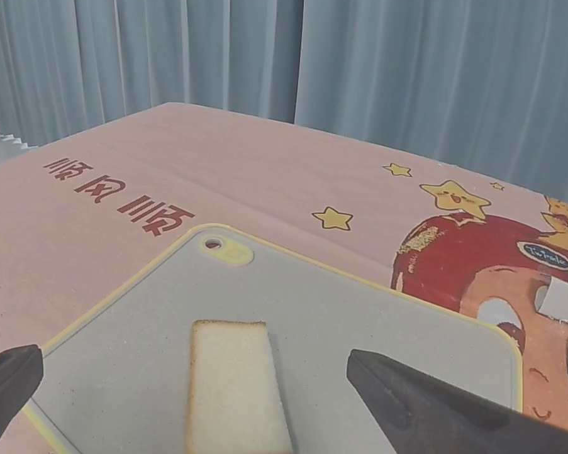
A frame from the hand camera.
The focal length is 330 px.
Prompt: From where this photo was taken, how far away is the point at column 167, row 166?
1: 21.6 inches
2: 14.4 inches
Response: 2

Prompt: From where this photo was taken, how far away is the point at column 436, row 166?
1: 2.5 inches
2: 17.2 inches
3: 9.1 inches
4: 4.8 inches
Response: 2

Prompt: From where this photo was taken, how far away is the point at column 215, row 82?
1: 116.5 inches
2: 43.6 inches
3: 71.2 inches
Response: 2

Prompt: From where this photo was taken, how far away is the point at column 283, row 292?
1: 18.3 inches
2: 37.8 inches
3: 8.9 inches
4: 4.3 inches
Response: 3

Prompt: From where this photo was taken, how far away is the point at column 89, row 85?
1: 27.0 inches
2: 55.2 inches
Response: 2

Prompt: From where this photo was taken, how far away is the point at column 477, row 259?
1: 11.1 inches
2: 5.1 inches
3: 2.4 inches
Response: 1

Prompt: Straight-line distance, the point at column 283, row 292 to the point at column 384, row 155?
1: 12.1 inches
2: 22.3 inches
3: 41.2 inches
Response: 1

